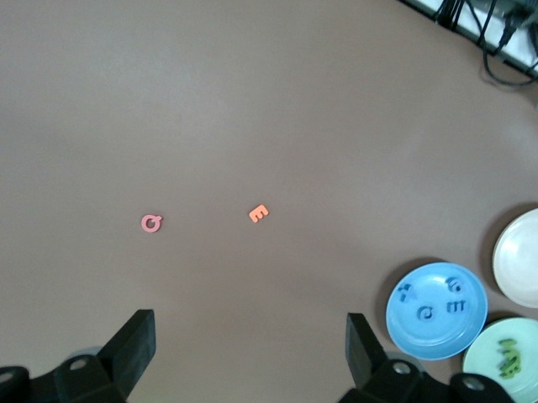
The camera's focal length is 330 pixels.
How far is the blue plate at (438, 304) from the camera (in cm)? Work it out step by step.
Physical span ≈ 19.0 cm
Opposite edges: (387, 311), (487, 311)
Span in pixels = 487 − 387 = 100 px
Depth = focal length × physical span / span in pixels = 330 × 19.0 / 100 = 62.7 cm
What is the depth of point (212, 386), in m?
0.649
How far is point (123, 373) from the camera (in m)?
0.120
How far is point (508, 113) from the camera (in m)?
0.599
